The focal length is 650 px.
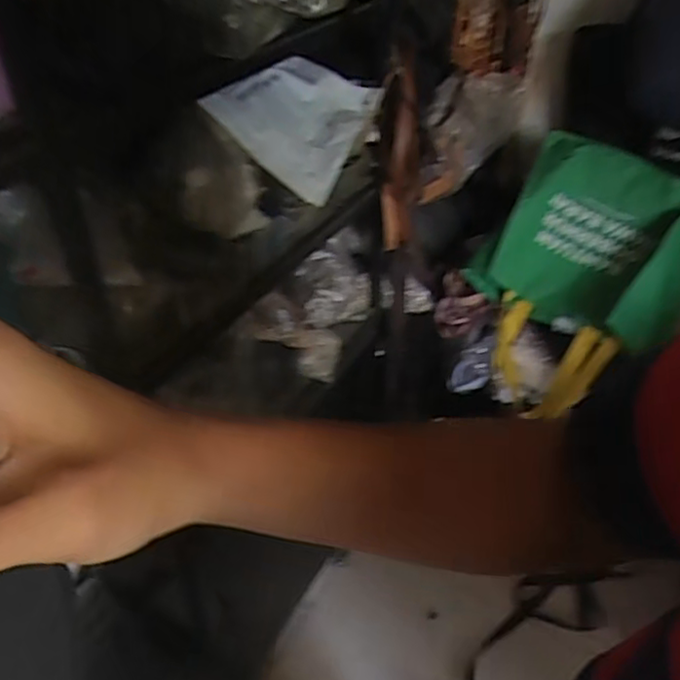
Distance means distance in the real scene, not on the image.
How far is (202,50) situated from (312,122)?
0.271 meters

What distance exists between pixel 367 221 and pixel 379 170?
0.259ft

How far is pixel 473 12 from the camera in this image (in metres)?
1.155

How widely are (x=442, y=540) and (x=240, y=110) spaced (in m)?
0.565

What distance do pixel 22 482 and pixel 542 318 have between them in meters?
1.273

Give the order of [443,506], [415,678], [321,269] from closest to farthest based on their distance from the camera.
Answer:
1. [443,506]
2. [321,269]
3. [415,678]

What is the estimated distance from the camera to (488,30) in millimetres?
1217

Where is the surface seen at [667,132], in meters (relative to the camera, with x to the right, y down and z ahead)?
(0.674, -0.428, 1.341)

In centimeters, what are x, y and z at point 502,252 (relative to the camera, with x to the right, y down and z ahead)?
(32.3, -17.4, 129.8)

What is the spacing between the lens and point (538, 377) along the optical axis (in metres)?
1.375

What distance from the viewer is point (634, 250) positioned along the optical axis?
1.307 meters

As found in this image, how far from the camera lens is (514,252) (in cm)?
131.3

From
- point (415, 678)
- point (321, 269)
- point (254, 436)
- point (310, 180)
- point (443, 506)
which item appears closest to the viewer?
point (254, 436)

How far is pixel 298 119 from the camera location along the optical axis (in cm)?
82.4

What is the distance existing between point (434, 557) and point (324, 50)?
73.0 centimetres

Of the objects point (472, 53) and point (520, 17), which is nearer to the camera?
point (472, 53)

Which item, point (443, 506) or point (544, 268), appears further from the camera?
point (544, 268)

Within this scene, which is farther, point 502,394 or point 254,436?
point 502,394

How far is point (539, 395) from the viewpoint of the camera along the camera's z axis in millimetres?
1371

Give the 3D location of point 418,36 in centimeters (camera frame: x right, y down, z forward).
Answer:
(10.6, -40.9, 87.8)

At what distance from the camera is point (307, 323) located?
3.451 ft

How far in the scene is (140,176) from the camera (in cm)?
66.5

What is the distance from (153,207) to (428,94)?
58.4 cm
